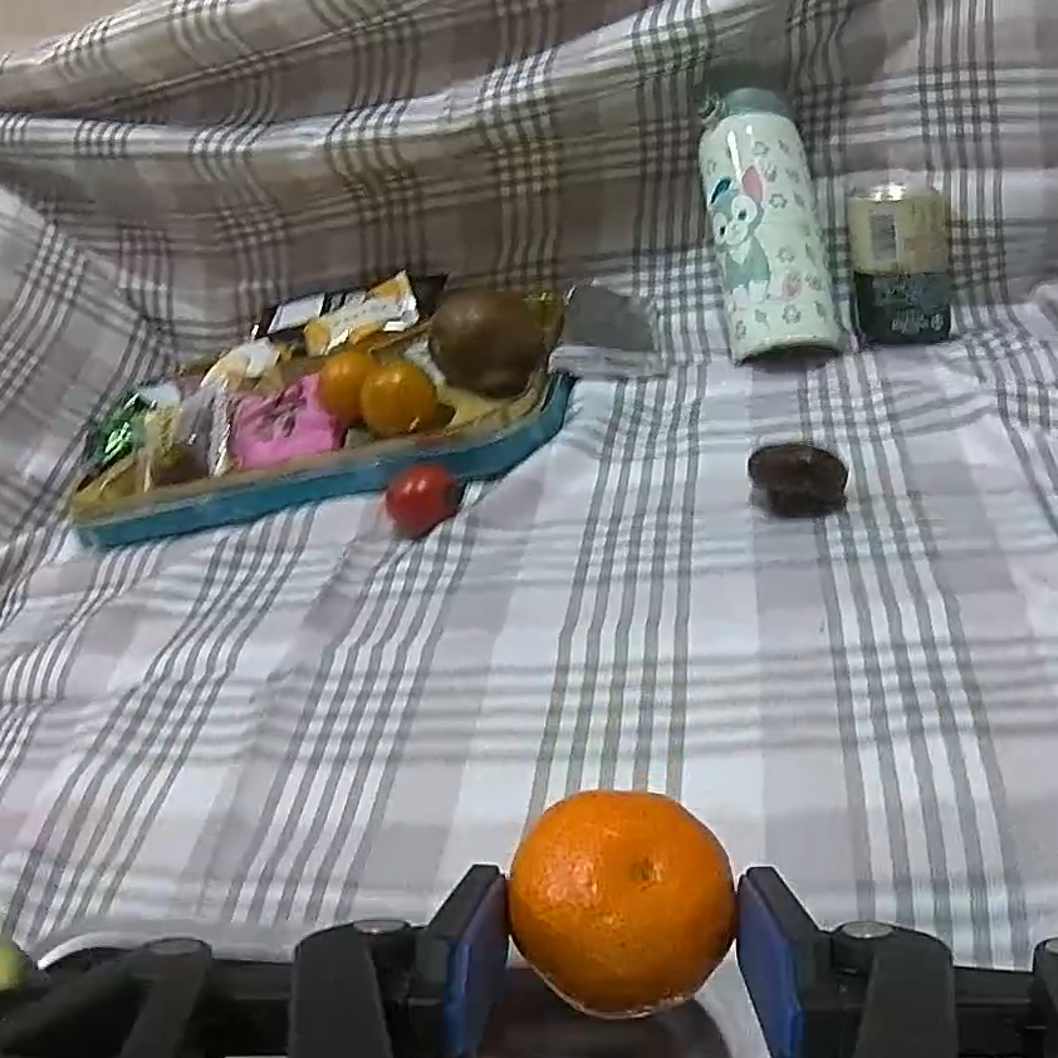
Input: To make the tomato at <420, 498>'s bounding box enclose the dark fruit at <797, 479> as well, do you extend it on the right or left side?
Output: Right.
Input: To line the tomato at <420, 498> up horizontally with the dark fruit at <797, 479> in the image, which way should it slide, left or right?
Output: Right.
